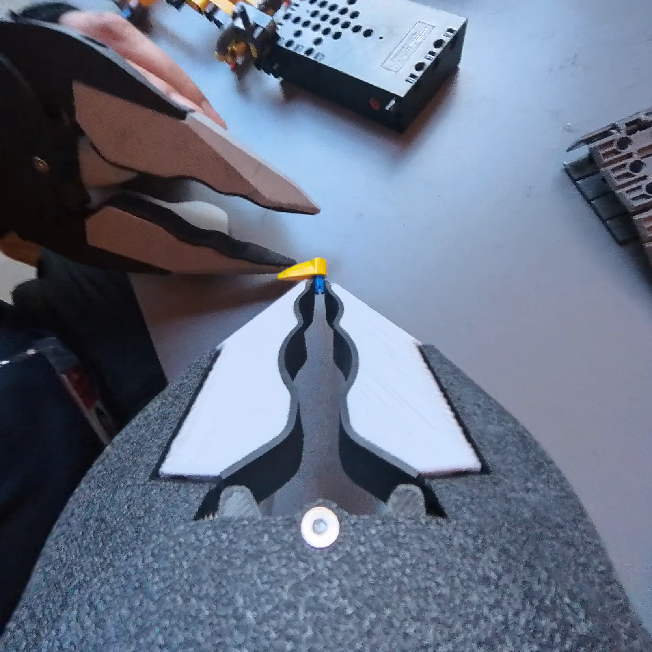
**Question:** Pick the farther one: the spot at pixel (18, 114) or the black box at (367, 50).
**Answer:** black box at (367, 50)

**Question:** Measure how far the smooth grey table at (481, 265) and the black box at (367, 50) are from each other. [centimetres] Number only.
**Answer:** 13.5

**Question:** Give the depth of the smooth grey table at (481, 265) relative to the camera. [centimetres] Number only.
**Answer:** 16.0

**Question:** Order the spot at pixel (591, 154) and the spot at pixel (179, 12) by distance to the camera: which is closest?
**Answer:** spot at pixel (591, 154)

